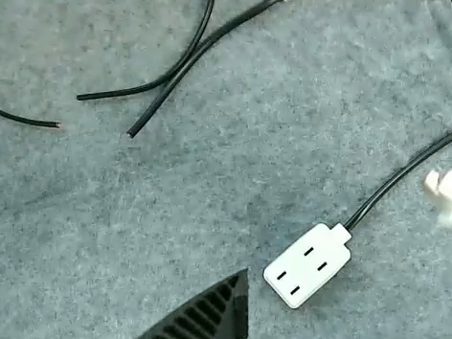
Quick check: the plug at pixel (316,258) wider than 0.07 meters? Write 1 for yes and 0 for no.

0

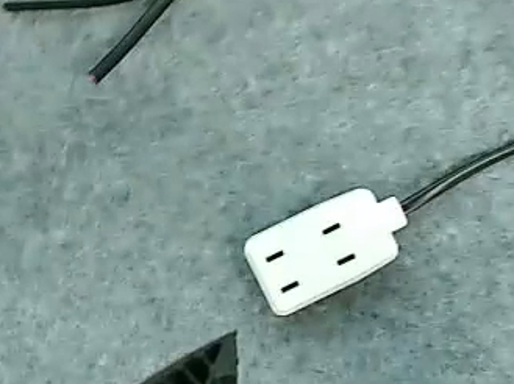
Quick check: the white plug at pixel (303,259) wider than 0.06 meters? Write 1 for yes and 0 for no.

0

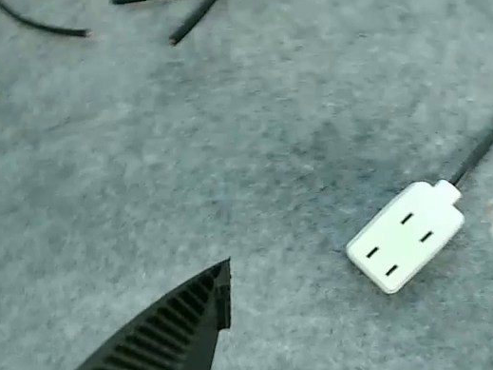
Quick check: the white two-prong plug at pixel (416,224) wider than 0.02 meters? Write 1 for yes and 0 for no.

1

